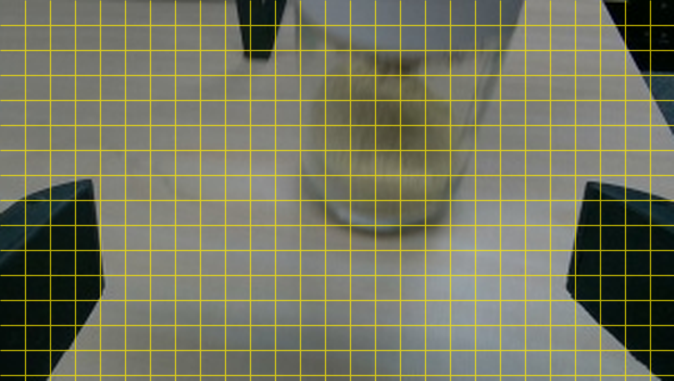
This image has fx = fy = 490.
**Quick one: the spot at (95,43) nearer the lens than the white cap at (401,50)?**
No.

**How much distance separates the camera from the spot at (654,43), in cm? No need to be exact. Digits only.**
106

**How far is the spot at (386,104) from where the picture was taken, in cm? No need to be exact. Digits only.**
12

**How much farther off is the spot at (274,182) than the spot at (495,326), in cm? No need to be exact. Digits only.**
3

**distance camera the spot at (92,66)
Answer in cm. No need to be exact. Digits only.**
21

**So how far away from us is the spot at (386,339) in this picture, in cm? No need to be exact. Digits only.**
14

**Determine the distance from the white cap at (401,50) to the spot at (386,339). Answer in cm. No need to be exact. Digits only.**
8

